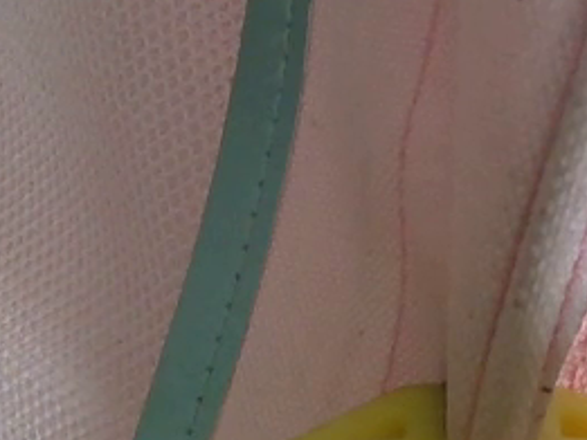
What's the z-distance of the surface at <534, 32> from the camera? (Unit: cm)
~7.0 cm
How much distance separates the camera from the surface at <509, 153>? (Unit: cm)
~7.2 cm
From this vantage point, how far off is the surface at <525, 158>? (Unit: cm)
~7.1 cm
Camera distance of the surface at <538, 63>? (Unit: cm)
~7.0 cm
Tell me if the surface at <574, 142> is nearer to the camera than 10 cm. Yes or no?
yes
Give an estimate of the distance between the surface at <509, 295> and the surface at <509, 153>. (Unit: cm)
~1.2 cm
